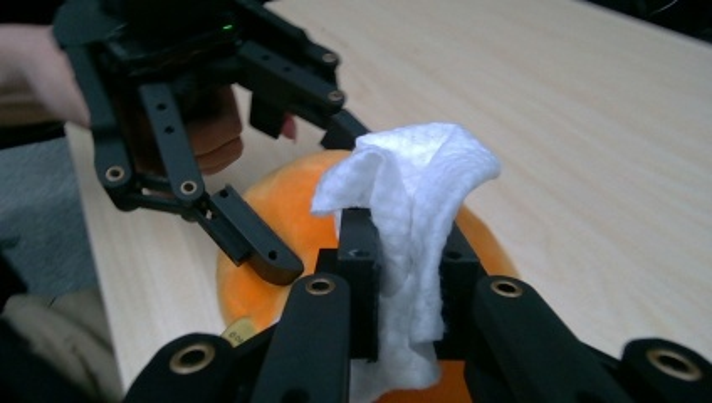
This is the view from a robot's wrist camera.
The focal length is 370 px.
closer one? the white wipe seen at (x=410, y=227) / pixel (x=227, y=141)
the white wipe seen at (x=410, y=227)
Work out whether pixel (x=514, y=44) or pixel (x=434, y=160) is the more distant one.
pixel (x=514, y=44)
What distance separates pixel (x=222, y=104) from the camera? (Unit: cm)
18.4 cm
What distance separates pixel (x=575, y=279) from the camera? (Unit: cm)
21.5 cm
